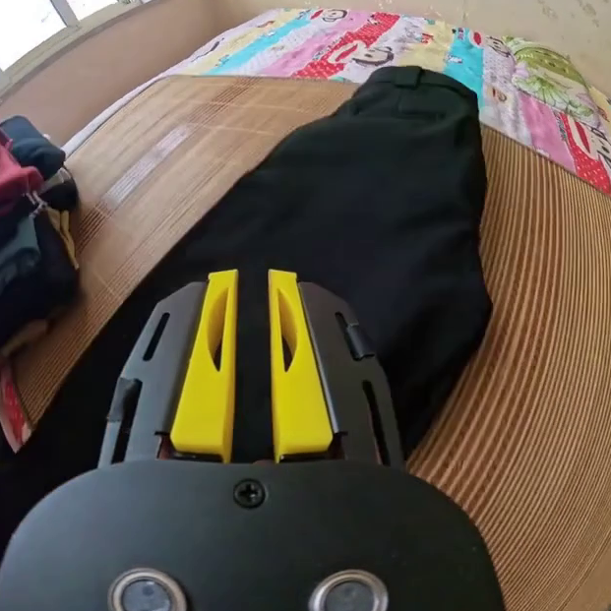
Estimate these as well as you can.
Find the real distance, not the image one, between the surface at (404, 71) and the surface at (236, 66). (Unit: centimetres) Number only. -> 67.0
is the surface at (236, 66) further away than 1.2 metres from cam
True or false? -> false
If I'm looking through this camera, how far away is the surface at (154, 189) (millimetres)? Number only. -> 518
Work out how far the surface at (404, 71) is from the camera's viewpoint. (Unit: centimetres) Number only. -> 46.3
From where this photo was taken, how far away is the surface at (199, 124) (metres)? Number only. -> 0.605
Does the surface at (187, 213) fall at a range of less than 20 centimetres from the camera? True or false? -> false
